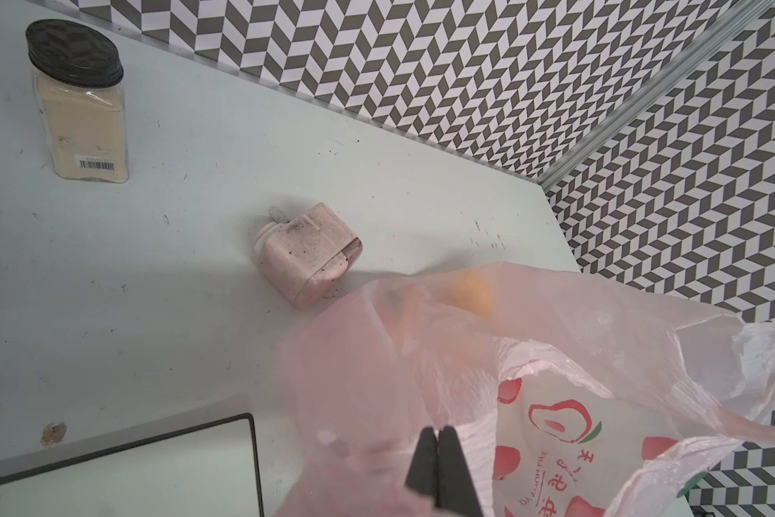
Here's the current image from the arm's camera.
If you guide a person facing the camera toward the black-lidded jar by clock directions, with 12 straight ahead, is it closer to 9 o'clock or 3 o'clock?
3 o'clock
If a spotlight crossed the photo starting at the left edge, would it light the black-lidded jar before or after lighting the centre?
before
